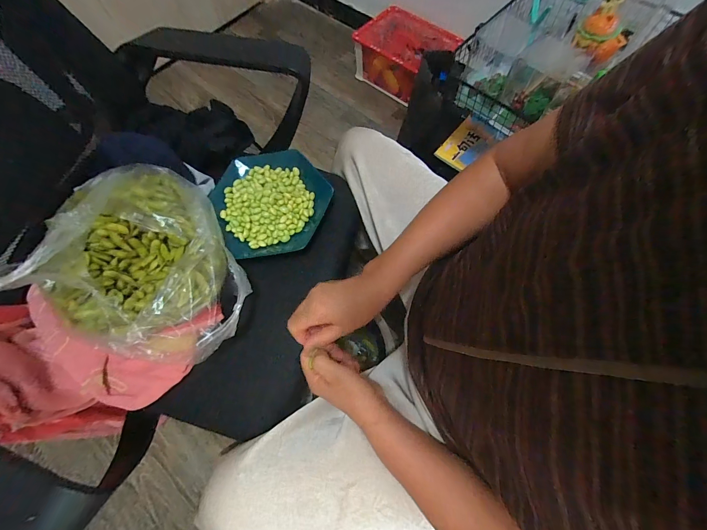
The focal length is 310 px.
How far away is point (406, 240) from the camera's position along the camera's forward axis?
381 mm

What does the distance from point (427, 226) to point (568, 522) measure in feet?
0.918

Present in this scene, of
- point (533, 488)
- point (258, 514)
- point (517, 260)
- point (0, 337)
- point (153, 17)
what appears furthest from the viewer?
point (153, 17)

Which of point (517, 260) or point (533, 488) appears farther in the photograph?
point (517, 260)

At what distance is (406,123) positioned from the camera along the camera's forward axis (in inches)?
34.42

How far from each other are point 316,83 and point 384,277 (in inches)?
41.87

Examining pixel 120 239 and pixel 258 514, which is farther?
pixel 120 239

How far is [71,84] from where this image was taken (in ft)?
1.465

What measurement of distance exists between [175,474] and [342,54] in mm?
1484

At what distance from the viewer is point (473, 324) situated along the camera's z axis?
282 mm

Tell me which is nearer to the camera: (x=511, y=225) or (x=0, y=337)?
(x=511, y=225)

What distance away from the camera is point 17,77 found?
0.407m

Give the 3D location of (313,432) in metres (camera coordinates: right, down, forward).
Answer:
(-0.052, 0.218, 0.399)

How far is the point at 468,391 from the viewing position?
268mm

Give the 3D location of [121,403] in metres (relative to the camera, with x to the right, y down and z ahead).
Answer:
(-0.309, 0.184, 0.408)

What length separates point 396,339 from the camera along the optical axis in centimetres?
58.4

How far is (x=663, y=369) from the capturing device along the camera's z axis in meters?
0.160

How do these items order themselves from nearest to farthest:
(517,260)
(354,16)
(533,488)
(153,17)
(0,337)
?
1. (533,488)
2. (517,260)
3. (0,337)
4. (153,17)
5. (354,16)

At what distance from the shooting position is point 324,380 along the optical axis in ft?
1.226

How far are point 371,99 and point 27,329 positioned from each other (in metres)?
1.141

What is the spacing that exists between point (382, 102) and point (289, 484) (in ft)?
3.911

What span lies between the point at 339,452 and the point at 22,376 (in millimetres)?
414

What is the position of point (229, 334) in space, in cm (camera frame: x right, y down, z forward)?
(-15.9, 8.9, 39.3)
